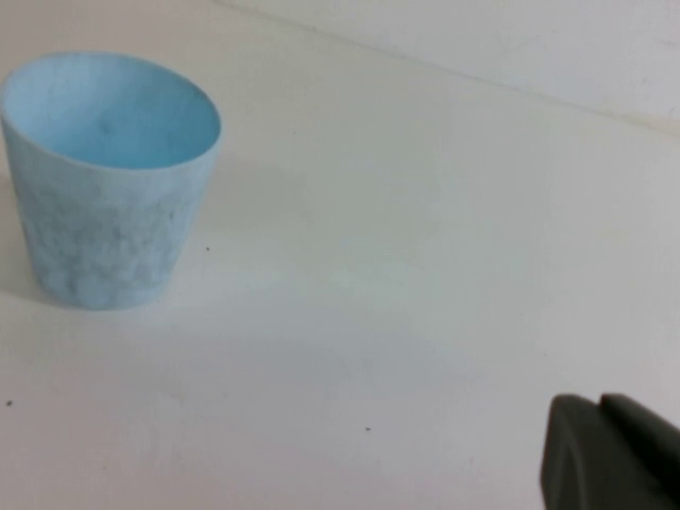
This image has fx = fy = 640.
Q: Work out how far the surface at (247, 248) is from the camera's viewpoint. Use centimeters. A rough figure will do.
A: Looks like 33 cm.
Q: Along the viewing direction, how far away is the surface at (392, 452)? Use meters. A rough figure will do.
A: It's 0.27 m away.
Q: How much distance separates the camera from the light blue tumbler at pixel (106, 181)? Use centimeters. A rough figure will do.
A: Its depth is about 21 cm.
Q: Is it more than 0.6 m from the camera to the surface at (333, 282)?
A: no
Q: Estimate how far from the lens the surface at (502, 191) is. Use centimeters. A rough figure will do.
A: Depth: 44 cm.
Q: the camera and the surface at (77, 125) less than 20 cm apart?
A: no
